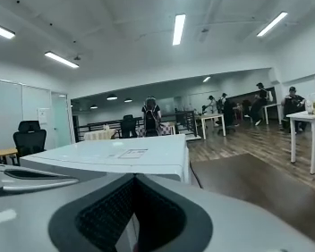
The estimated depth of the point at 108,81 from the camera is 16 feet.
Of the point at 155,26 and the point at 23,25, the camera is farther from the point at 155,26.
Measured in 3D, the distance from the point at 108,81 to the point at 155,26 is 9 feet.
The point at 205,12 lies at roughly 10 feet from the camera.
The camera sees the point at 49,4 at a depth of 5 feet.
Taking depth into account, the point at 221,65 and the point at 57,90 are 20 feet apart.
